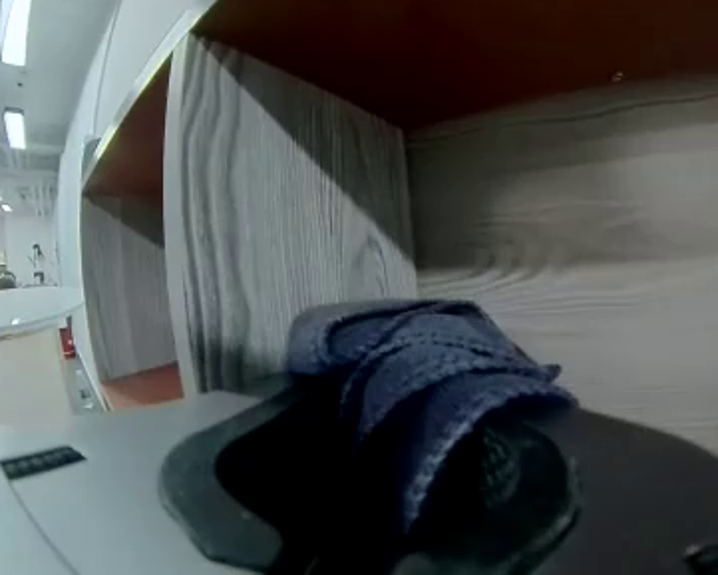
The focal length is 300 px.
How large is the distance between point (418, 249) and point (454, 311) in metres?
0.081

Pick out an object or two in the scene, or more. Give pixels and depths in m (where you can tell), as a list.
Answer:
- back wall (683, 243)
- divider (283, 221): 0.101 m
- cloth (424, 363): 0.091 m

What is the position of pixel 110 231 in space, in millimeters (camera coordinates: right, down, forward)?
(-279, -50, 284)

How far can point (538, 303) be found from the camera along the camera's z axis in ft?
0.482

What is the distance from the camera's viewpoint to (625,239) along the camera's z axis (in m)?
0.114

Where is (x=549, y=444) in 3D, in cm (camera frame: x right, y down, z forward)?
(4.1, 3.7, 5.8)

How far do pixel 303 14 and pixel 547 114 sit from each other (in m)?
0.131

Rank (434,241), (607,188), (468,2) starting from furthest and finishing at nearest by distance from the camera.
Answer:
(434,241) > (607,188) > (468,2)

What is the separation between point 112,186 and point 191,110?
0.832 feet

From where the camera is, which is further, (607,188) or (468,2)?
(607,188)

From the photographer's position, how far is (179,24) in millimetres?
66

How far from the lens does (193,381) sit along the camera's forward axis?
0.081 m

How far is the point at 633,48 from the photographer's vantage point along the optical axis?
66 millimetres

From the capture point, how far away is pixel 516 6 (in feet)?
0.189

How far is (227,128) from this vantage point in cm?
8.1

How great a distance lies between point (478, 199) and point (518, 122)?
49 mm

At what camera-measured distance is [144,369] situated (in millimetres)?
322

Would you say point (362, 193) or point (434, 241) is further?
point (434, 241)
